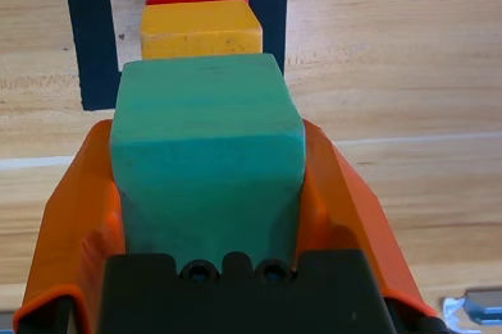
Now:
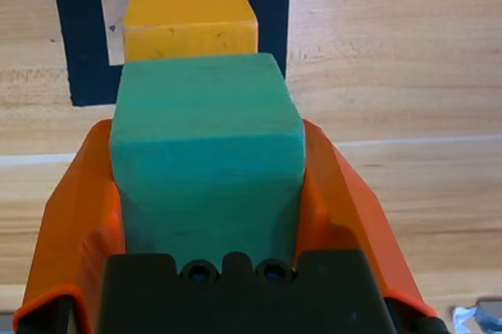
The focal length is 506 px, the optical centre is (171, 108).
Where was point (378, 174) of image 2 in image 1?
[370, 172]
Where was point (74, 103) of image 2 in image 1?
[85, 107]
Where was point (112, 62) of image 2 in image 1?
[120, 68]
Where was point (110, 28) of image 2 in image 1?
[120, 37]
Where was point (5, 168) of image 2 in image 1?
[18, 170]
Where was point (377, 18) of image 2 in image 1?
[367, 25]
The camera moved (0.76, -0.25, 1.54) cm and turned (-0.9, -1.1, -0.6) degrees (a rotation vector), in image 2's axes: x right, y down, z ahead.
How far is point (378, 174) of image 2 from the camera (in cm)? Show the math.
Same point in image 1: (370, 172)
Lens distortion: small
Without the rotation = (370, 172) rotated by (0.9, 1.1, 0.6) degrees = (380, 167)
Parallax in y = 167 - 174 = -7 px, too small to triangulate
Depth by eye ≈ 25.9 cm
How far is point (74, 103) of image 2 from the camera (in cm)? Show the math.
Same point in image 1: (85, 107)
Lens distortion: small
Without the rotation = (85, 107) rotated by (0.9, 1.1, 0.6) degrees = (95, 98)
Parallax in x = 95 - 74 = 21 px
Pixels from centre = 95 - 171 = -76 px
Depth = (focal length * move right - pixels from centre * move ahead) / parallax = (506 * 0.76 - (-76) * 1.54) / 21 = (384.56 - (-117.04)) / 21 = 501.6 / 21 = 23.9 cm
